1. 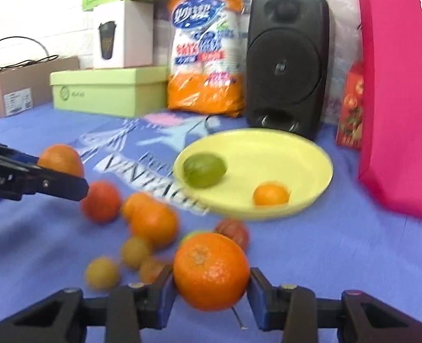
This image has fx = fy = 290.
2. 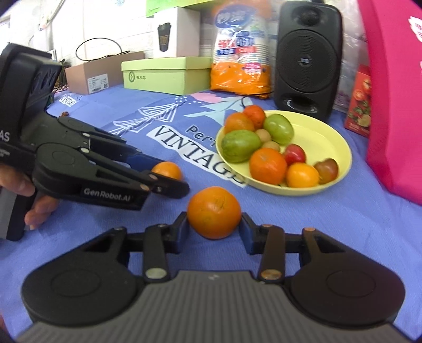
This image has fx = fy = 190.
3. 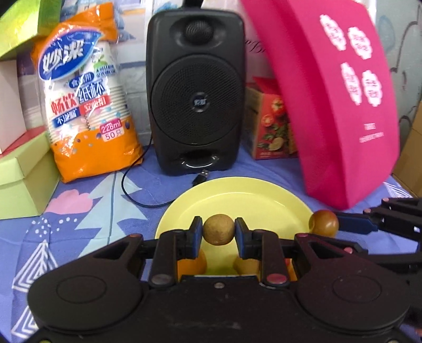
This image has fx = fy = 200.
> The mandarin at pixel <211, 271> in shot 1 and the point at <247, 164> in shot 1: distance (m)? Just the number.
0.267
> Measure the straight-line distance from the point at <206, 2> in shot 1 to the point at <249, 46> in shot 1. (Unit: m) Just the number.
0.146
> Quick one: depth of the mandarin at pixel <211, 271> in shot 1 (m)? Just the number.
0.117
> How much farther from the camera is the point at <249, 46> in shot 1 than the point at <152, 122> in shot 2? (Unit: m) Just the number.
0.106
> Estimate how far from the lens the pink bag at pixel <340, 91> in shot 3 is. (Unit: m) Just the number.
0.209
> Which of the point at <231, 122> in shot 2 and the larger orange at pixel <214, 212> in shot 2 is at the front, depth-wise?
larger orange at pixel <214, 212> in shot 2
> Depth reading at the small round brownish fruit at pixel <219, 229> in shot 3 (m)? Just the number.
0.134
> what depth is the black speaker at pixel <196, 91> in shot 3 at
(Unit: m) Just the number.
0.220
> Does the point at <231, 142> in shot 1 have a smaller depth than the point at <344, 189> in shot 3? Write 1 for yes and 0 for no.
0
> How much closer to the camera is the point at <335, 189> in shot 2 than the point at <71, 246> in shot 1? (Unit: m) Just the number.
0.052
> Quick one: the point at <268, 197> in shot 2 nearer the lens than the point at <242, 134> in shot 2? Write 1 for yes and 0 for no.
1
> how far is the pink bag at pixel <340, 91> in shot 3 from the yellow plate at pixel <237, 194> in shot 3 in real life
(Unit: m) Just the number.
0.199
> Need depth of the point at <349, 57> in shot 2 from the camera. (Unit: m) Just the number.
0.309
